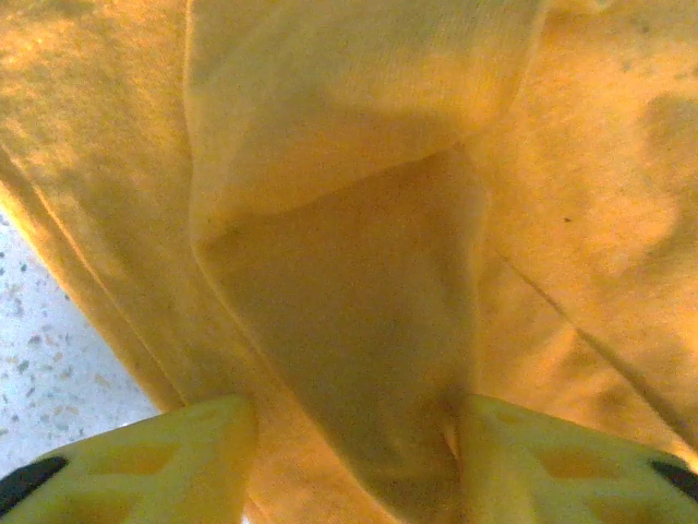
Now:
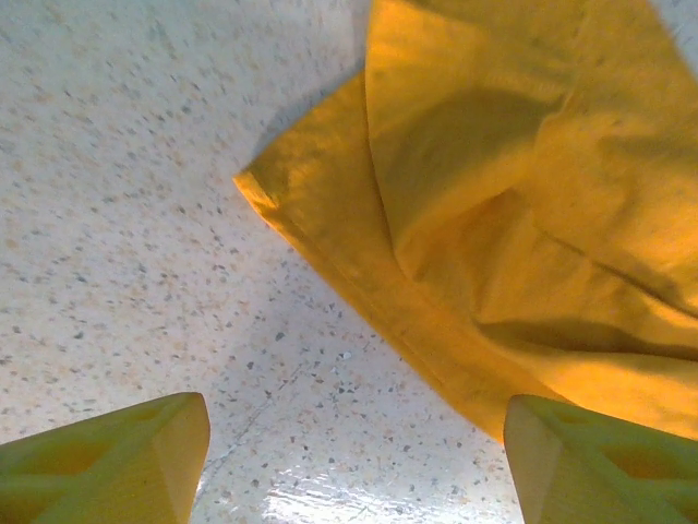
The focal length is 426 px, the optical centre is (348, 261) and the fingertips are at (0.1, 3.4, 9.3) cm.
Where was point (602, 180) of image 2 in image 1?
[636, 186]
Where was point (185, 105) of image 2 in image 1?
out of view
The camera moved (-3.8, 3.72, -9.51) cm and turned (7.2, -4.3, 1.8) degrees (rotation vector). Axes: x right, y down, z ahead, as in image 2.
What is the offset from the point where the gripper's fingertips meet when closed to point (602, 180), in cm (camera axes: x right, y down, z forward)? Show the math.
In image 1: (636, 186)
Lens distortion: small
With the camera's turn undone = (636, 186) rotated by (-7.2, 4.3, -1.8) degrees = (678, 228)
Disparity in x = 678 - 602 = 76 px
Pixels from centre = 678 - 348 = 330 px
Depth = (focal length * move right - pixels from centre * move ahead) / disparity = (426 * (-3.8) - 330 * (-9.51)) / 76 = (-1618.8 - (-3138.3)) / 76 = 1519.5 / 76 = 20.0 cm
Right of the camera ≈ 12.1 cm
Down from the camera ≈ -3.8 cm
Offset = (right, down, depth) - fingertips = (12.1, -3.8, 20.0) - (0.1, 3.4, 9.3) = (12.0, -7.2, 10.7) cm
Between the fingers? no
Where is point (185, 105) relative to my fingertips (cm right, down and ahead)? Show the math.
In image 1: out of view, so can't triangulate
Estimated depth ≈ 19.5 cm
Right of the camera = (x - centre x) * depth / focal length = (185 - 348) * 19.5 / 426 = -7.5 cm
Down from the camera = (y - centre y) * depth / focal length = (105 - 261) * 19.5 / 426 = -7.1 cm
Offset = (right, down, depth) - fingertips = (-7.5, -7.1, 19.5) - (0.1, 3.4, 9.3) = (-7.6, -10.5, 10.2) cm
Between the fingers? no
